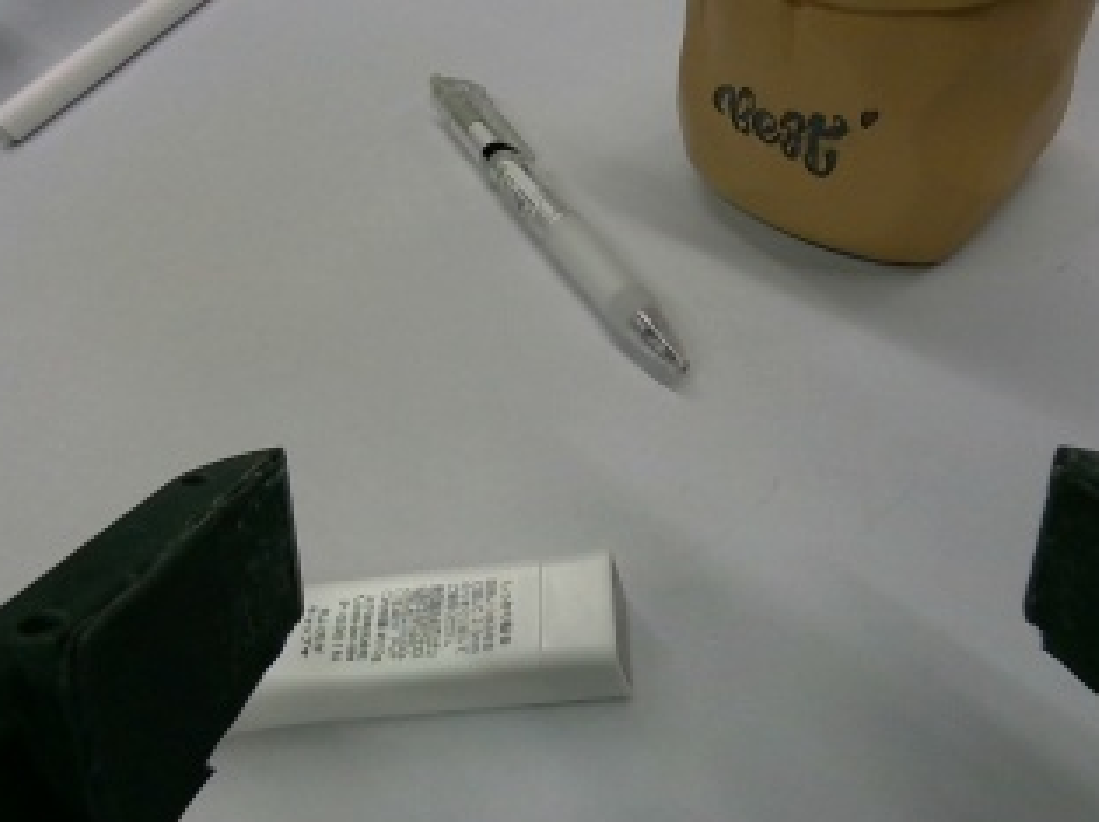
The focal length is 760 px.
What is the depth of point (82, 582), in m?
0.063
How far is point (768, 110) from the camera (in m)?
0.152
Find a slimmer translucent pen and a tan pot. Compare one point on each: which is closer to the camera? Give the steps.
Slimmer translucent pen: pixel (582, 257), depth ≈ 18.5 cm
Tan pot: pixel (873, 110), depth ≈ 13.9 cm
Compare the depths: 13.9 < 18.5
Closer to the camera: tan pot
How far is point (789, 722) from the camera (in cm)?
12.1
